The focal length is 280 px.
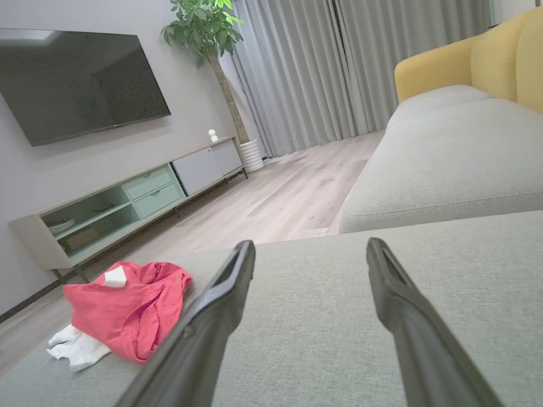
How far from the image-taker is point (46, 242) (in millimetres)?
1784

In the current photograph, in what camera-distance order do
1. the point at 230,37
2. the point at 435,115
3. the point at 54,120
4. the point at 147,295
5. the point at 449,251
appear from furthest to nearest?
1. the point at 230,37
2. the point at 54,120
3. the point at 435,115
4. the point at 147,295
5. the point at 449,251

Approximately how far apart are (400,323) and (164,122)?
10.179 feet

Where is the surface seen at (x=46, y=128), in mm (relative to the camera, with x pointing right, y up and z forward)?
(-1467, 487, 2012)

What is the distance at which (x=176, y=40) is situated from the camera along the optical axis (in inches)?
124.92

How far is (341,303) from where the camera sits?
0.27 m

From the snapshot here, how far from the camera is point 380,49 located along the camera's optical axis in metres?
3.09

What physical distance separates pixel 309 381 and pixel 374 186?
1.711 ft

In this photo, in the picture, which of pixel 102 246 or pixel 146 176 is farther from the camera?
pixel 146 176

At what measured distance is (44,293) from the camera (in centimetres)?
189.4

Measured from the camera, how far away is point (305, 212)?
1647 mm

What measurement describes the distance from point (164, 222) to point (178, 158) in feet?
1.98

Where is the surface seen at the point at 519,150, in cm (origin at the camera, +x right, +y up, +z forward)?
(51.0, 11.4, 51.7)

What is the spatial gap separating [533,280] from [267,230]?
4.570 feet

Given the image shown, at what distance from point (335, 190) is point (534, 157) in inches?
53.84

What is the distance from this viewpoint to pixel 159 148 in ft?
9.14

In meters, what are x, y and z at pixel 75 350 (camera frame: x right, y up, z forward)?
(-0.255, -0.192, 0.372)

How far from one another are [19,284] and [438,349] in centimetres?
238.7

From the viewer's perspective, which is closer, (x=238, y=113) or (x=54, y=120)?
(x=54, y=120)

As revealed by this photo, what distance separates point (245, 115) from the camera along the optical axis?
3948 mm

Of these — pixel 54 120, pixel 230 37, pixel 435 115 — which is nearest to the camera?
pixel 435 115

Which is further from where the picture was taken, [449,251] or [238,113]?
[238,113]

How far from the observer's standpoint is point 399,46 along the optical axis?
9.805 feet
